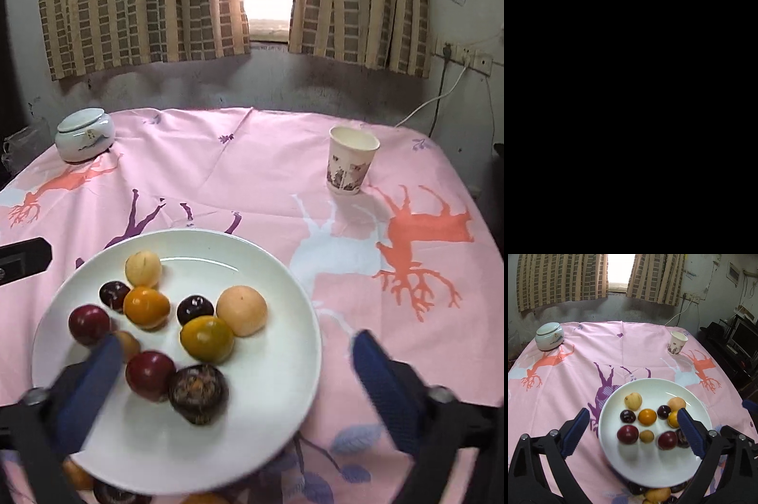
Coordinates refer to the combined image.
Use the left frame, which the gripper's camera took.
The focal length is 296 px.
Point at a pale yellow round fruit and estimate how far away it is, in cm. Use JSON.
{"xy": [144, 268], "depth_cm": 27.4}
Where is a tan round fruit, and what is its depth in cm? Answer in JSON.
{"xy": [242, 304], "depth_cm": 24.6}
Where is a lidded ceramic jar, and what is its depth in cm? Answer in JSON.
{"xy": [84, 134], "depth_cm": 49.6}
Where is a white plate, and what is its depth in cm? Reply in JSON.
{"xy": [281, 419], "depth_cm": 19.0}
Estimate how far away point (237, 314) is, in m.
0.242
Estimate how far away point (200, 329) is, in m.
0.225
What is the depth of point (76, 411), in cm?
6.9
